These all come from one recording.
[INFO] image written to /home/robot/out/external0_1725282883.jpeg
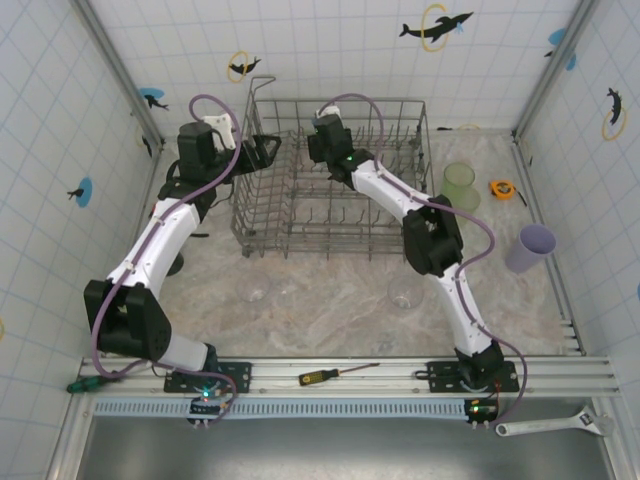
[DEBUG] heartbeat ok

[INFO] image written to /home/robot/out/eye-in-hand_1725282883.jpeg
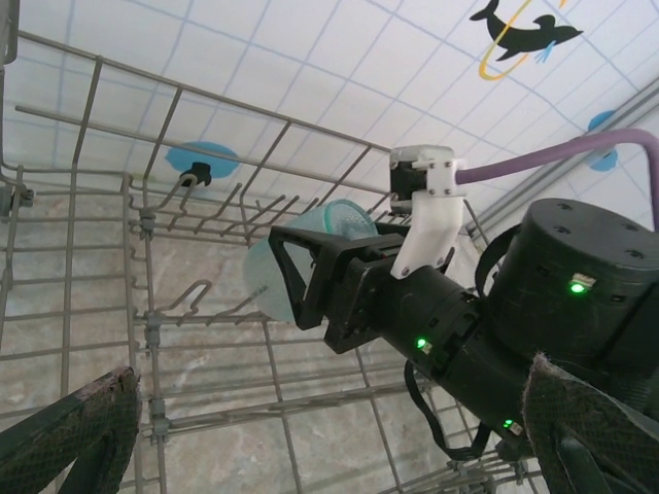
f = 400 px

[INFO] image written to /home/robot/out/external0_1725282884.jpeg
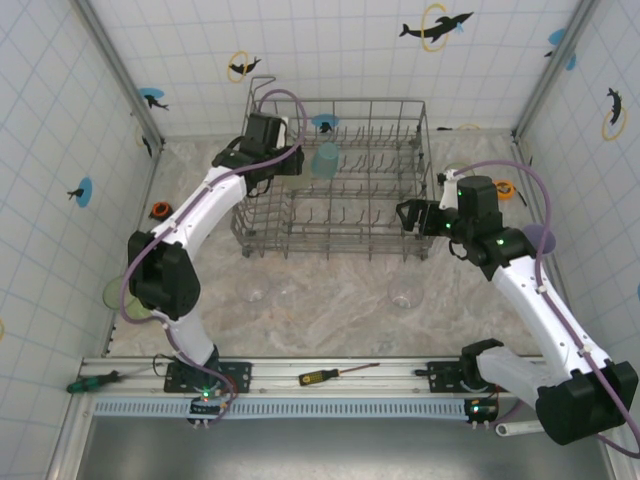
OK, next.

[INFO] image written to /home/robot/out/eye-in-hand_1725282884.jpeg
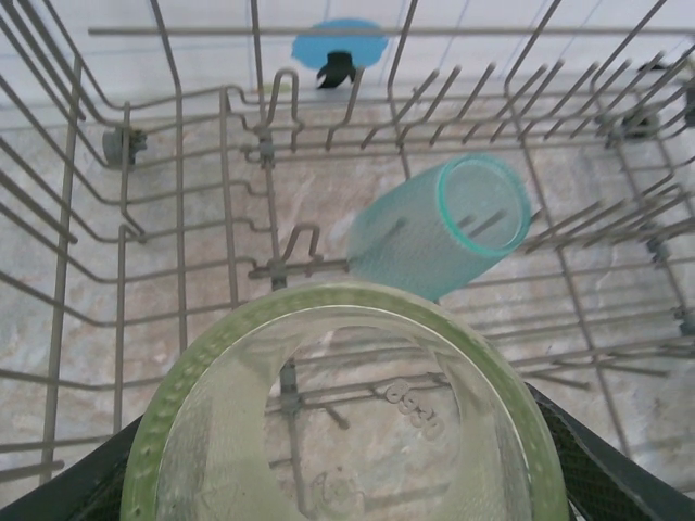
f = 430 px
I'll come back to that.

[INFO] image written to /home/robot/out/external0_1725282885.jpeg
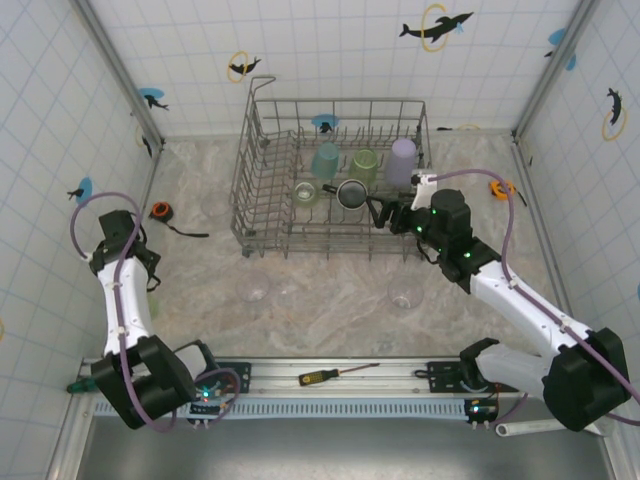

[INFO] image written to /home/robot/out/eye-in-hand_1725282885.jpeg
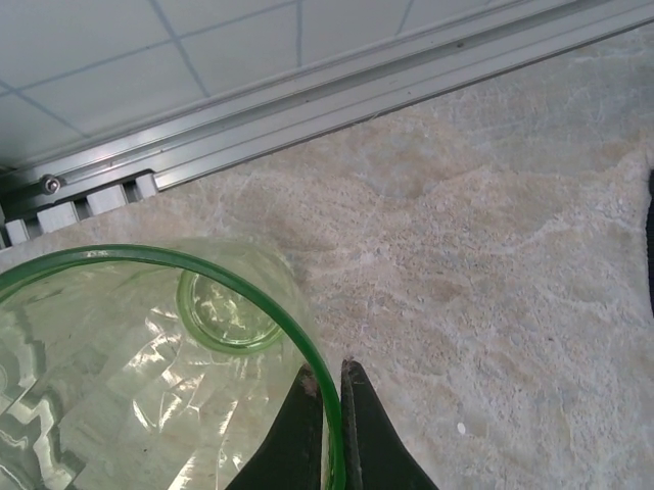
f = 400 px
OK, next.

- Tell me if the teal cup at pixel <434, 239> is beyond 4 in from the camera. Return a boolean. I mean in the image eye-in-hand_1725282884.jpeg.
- True
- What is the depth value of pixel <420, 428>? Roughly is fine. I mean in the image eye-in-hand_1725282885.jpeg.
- 9 in
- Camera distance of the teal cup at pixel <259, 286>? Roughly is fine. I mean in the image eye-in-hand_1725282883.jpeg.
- 13 in
